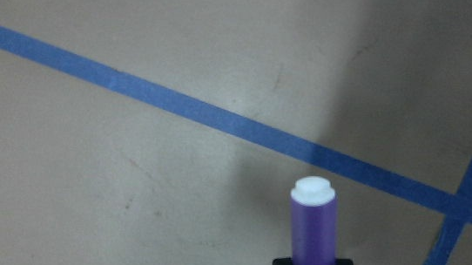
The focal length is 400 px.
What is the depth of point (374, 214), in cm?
19.1
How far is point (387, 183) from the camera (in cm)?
18.8
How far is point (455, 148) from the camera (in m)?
0.184
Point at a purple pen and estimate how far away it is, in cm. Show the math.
Location: (312, 196)
Endpoints: (293, 261), (334, 261)
Apparent size = 334 − 293 = 41 px
Physical size ≈ 1.5 cm
Distance from the camera = focal length × physical size / apparent size = 400 × 1.5 / 41 = 14.6 cm
